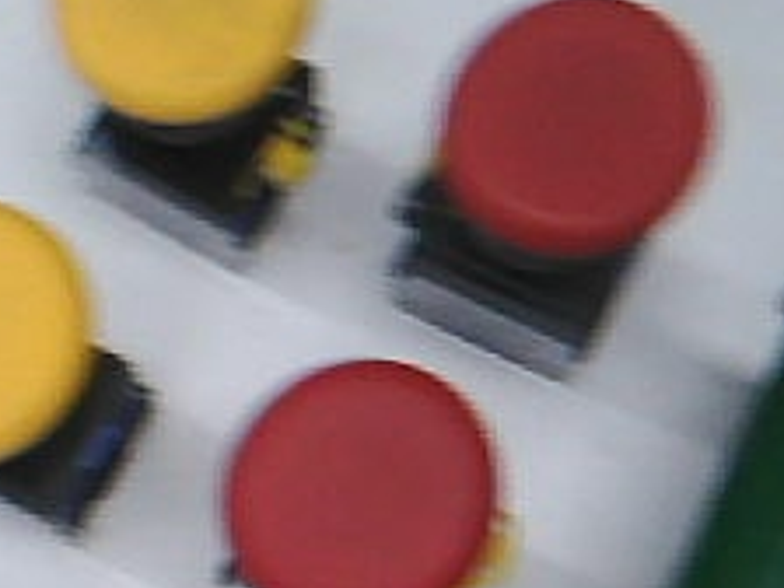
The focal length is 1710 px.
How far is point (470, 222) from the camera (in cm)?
24.1
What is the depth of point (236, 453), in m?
0.23
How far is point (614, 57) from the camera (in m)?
0.24
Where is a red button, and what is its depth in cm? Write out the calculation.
Location: (579, 117)
Edges: (516, 246), (636, 5)
Span in pixels = √((636 − 516)² + (246 − 5)²) = 269 px
Physical span ≈ 3.7 cm
Distance = focal length × physical span / span in pixels = 1710 × 3.7 / 269 = 23.5 cm
